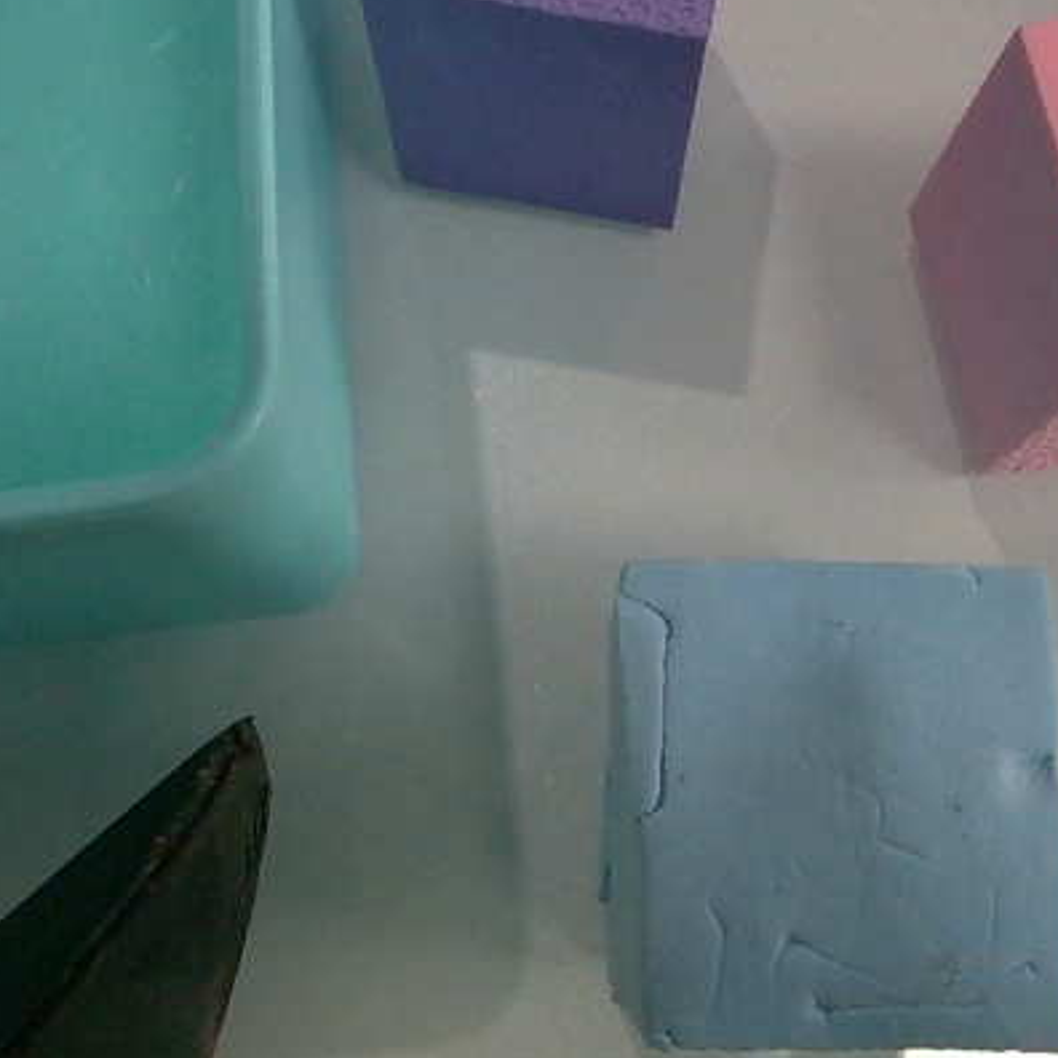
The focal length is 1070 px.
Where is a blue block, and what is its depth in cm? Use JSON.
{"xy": [834, 850], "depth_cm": 13.4}
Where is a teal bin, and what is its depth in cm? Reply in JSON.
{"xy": [33, 308], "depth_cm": 22.4}
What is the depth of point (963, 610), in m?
0.144
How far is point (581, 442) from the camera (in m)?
0.221
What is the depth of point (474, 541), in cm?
21.3
